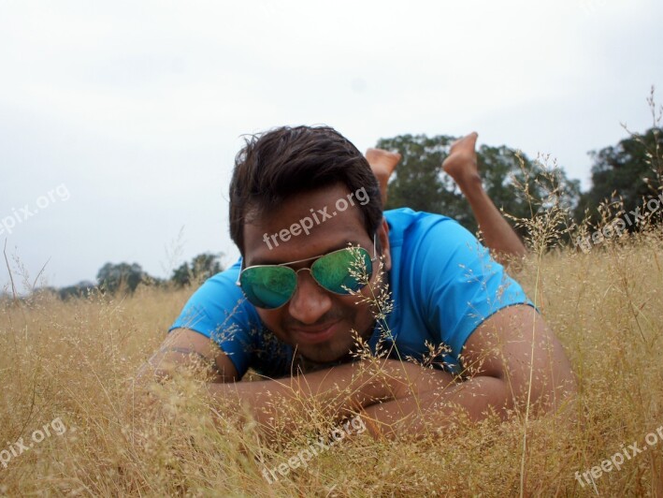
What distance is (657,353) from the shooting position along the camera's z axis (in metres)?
1.58

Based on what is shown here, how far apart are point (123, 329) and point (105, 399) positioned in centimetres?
69

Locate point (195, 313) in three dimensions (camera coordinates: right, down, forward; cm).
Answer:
(-68, 32, 271)

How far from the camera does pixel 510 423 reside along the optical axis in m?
1.48

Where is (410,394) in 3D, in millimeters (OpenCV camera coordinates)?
(281, 513, 1889)

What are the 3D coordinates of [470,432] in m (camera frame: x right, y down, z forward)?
(0.36, 0.48, 1.39)

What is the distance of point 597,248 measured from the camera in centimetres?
202

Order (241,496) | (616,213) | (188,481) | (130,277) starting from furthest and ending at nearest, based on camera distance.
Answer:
(130,277) > (616,213) > (188,481) > (241,496)

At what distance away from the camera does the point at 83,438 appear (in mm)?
1564

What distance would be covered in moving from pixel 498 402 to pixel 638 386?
0.50 metres

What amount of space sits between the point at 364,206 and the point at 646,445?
1611 mm

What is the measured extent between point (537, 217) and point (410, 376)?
762 mm

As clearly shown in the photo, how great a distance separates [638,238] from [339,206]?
1.23m

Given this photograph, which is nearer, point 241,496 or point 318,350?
point 241,496

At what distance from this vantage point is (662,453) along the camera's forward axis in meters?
1.24

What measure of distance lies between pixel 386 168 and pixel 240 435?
3713 millimetres

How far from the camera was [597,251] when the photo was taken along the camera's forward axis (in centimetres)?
203

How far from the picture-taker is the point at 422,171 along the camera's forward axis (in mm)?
20889

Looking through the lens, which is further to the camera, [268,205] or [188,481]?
[268,205]

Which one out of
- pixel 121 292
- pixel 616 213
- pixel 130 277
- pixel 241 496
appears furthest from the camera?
pixel 130 277

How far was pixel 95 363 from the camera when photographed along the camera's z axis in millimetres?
1693

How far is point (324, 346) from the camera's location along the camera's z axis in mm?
2407

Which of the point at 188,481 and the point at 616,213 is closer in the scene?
the point at 188,481
